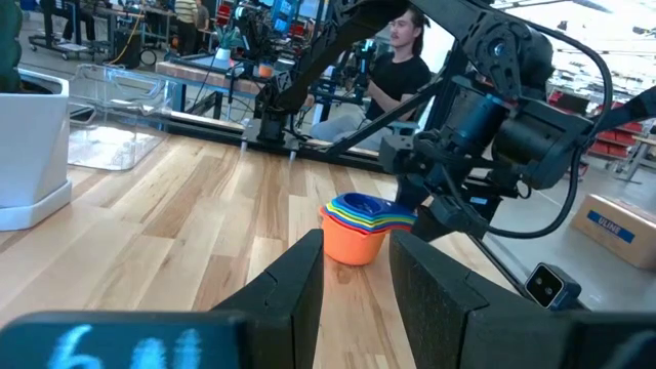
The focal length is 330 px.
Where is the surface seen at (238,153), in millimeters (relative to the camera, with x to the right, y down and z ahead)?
(-191, -71, 690)

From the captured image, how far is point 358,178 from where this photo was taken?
0.725 m

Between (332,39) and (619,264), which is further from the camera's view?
(619,264)

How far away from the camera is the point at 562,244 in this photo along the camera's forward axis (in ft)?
9.743

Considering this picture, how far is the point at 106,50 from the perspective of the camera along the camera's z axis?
397.7cm

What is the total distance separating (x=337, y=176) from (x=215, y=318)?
2.193ft

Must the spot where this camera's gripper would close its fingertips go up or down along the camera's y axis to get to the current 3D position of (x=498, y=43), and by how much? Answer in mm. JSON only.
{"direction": "up", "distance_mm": 163}

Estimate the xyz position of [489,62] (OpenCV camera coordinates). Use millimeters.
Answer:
(162, -127, 335)

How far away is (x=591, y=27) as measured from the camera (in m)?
3.888

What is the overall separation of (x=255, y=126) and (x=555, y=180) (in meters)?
0.609

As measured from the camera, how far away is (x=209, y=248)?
38.1 cm

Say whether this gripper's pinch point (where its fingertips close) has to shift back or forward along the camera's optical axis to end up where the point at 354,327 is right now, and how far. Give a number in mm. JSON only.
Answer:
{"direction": "forward", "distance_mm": 214}

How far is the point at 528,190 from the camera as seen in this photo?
0.874 m

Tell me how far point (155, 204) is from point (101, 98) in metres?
0.329

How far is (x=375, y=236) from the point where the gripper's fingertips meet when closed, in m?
0.282

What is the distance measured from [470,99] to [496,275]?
10.40 inches

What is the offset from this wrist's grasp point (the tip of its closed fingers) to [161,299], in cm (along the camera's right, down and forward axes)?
(-16.2, 8.2, 18.8)

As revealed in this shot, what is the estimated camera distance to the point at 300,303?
6.3 centimetres

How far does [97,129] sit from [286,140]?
0.362 metres

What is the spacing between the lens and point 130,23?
12.194ft

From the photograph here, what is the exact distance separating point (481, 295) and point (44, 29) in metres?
5.449

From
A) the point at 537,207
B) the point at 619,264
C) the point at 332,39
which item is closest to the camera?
the point at 332,39

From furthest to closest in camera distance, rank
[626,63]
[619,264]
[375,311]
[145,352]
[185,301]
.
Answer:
[626,63] → [619,264] → [375,311] → [185,301] → [145,352]

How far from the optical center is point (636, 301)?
2339mm

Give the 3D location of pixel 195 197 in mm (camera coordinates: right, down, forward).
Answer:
(-196, 14, 481)

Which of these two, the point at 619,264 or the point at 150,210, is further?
the point at 619,264

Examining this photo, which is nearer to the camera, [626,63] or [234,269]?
[234,269]
